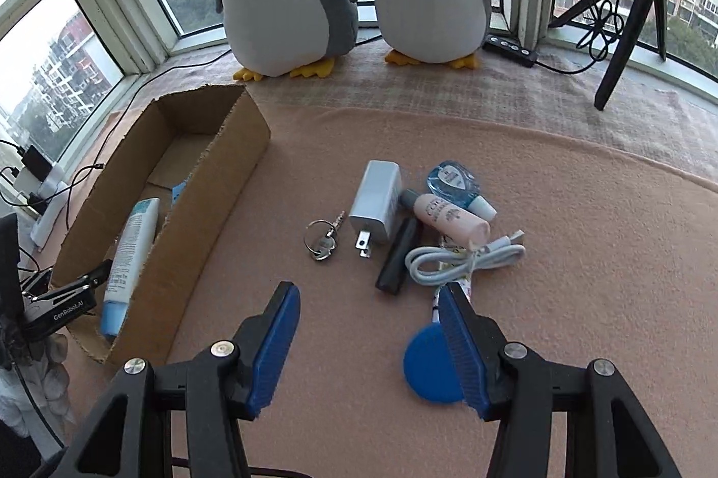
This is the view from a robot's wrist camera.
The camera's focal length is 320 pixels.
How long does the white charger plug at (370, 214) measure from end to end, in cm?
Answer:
6.6 centimeters.
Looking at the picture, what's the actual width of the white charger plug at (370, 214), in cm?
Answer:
2.8 centimeters.
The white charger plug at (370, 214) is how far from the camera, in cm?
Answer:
19.4 centimeters.
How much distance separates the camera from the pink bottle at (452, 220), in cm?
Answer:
18.0 centimeters.
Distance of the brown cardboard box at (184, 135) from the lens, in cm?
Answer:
33.4 centimeters.
